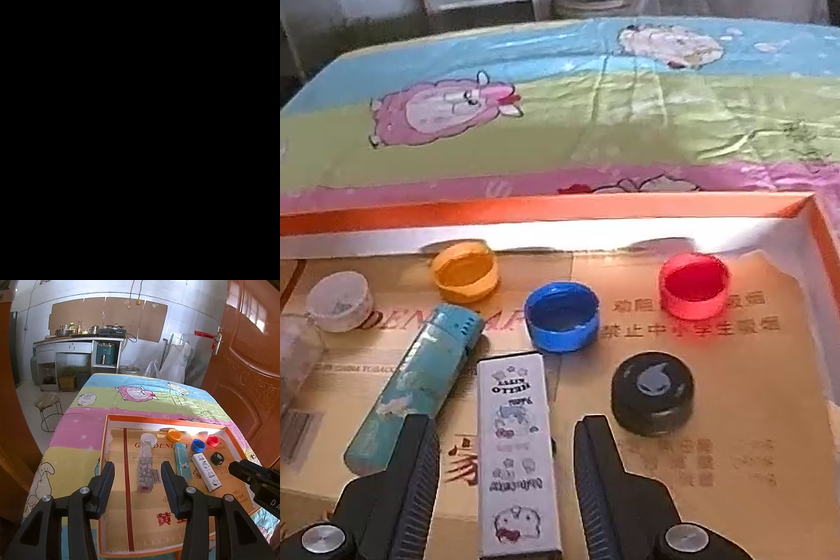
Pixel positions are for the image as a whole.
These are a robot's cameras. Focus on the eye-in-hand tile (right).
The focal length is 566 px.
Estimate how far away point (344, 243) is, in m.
0.283
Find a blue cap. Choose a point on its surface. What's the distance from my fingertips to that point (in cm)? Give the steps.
Where the fingertips would meet: pixel (514, 440), depth ≈ 12.9 cm
Blue cap: pixel (563, 316), depth ≈ 22.1 cm
Ahead = object depth - fingertip depth = 22.1 - 12.9 = 9.2 cm
Right of the fingertips ≈ 2.0 cm
Down from the fingertips ≈ -2.4 cm
Total distance = √(ahead² + right² + down²) = √(9.2² + 2.0² + (-2.4)²) = 9.7 cm
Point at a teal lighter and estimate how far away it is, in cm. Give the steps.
Pixel: (415, 386)
Edges: (390, 377), (440, 408)
Size in the image = √((440 - 390)² + (408 - 377)²) = 59 px
Actual size ≈ 2.2 cm
Depth = focal length · actual size / size in the image = 566 · 2.2 / 59 = 21.1 cm
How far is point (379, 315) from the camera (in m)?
0.258
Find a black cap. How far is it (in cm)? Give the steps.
Pixel: (652, 381)
Edges: (610, 394), (694, 394)
Size in the image = 694 - 610 = 84 px
Actual size ≈ 2.9 cm
Depth = focal length · actual size / size in the image = 566 · 2.9 / 84 = 19.5 cm
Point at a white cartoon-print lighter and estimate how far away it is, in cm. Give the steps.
Pixel: (517, 460)
Edges: (477, 462), (553, 457)
Size in the image = √((553 - 477)² + (462 - 457)²) = 76 px
Actual size ≈ 2.5 cm
Depth = focal length · actual size / size in the image = 566 · 2.5 / 76 = 18.6 cm
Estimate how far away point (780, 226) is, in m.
0.232
